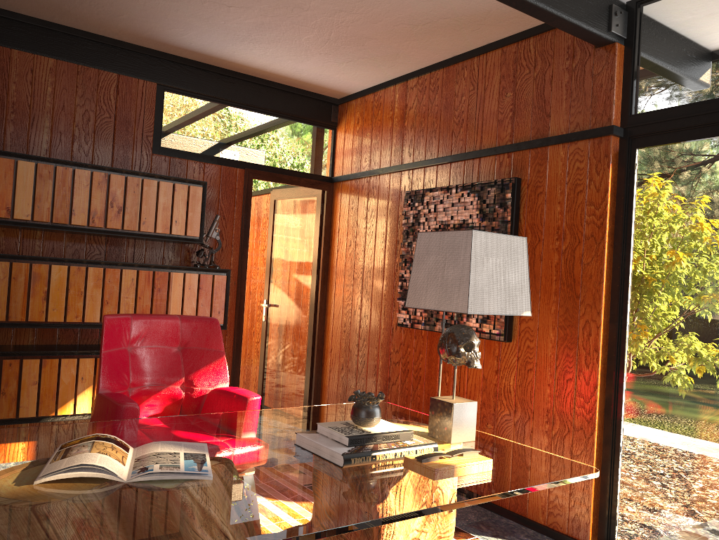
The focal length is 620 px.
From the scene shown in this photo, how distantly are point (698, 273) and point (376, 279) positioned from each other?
213 cm

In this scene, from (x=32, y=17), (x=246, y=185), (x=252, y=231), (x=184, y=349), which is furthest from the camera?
(x=252, y=231)

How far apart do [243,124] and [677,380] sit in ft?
10.4

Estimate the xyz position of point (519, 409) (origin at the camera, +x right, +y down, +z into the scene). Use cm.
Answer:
(83, 72, 323)

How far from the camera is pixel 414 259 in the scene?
88.5 inches

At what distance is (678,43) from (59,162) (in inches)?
125

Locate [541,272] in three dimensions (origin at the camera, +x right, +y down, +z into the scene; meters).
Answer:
(0.93, 0.01, 3.18)

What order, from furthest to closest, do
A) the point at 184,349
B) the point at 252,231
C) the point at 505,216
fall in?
the point at 252,231
the point at 505,216
the point at 184,349

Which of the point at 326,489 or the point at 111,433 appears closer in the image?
the point at 326,489

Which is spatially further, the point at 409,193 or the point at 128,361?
the point at 409,193

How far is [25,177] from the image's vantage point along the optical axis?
332cm

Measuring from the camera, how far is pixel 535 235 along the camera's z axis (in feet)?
10.6

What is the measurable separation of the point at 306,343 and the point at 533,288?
7.14 ft

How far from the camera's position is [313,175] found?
15.5 ft

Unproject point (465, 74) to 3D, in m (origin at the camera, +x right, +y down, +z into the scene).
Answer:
(0.63, -1.17, 3.72)

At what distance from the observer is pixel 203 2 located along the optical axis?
3.25 metres

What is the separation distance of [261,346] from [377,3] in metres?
3.05

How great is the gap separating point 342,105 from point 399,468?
3.51 m

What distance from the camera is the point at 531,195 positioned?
326cm

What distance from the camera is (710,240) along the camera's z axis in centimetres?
259

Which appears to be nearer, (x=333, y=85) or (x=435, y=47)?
(x=435, y=47)

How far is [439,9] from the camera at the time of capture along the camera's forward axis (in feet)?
10.4

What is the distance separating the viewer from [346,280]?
15.1 feet
